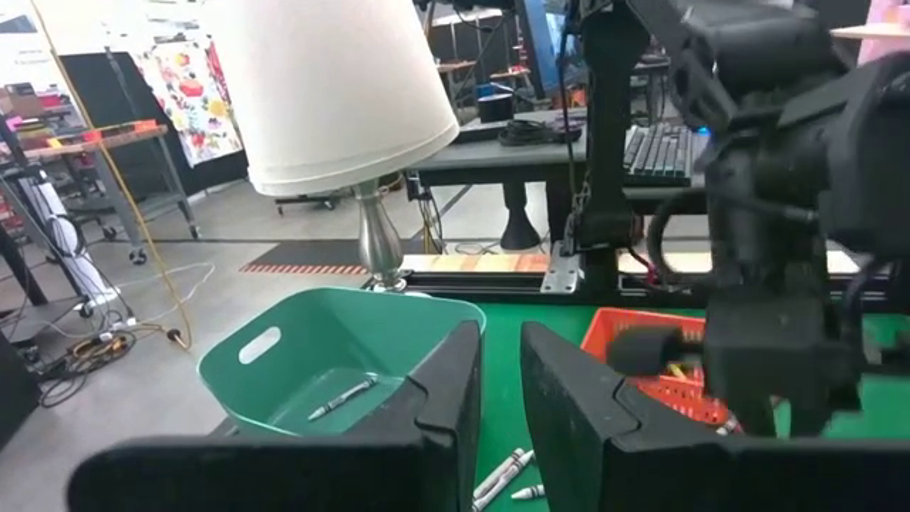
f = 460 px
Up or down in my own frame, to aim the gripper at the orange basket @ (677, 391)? down
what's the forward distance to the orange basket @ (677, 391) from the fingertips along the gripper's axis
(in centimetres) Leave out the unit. 27.8
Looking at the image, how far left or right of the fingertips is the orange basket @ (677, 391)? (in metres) 0.201 right
